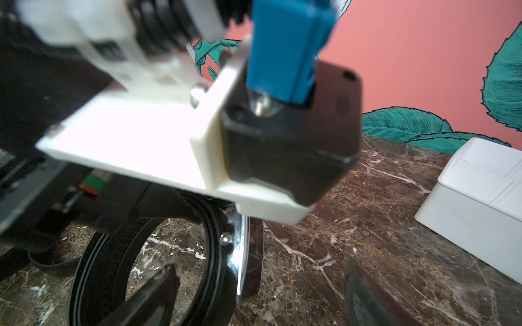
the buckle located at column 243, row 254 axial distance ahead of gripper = 6 millimetres
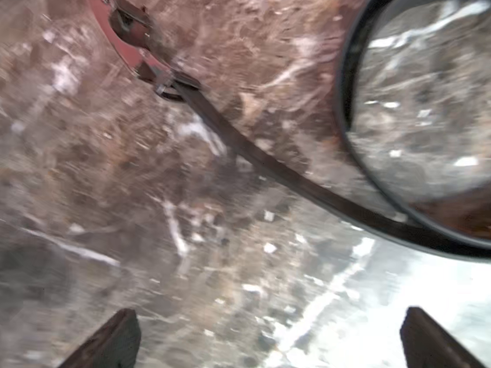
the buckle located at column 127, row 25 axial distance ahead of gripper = 174 millimetres
